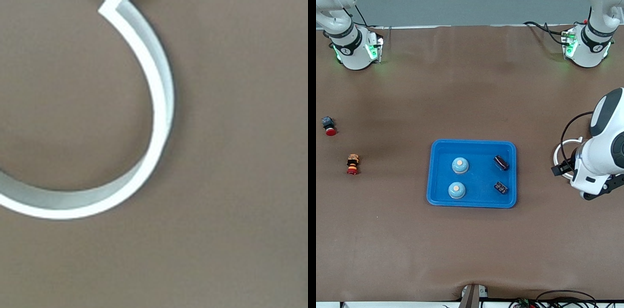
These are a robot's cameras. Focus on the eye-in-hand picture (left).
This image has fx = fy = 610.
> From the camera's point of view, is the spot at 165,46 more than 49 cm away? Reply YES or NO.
NO
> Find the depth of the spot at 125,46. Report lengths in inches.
I'd estimate 14.8 in.
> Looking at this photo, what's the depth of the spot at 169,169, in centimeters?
About 40.8 cm from the camera.
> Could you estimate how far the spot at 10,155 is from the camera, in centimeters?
Depth: 43.2 cm.
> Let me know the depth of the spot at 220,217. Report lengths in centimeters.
41.6 cm, roughly.
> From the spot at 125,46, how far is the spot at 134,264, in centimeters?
Somewhere around 16.2 cm.
